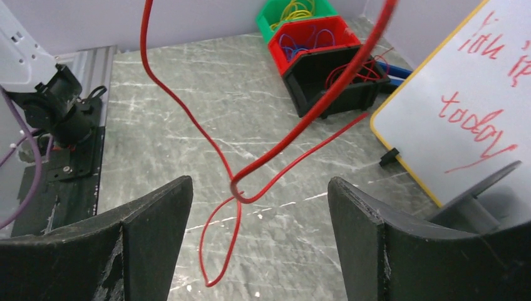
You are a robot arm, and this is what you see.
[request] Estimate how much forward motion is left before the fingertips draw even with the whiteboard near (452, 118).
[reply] About 22 cm.
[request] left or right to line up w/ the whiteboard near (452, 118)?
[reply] Hmm, right.
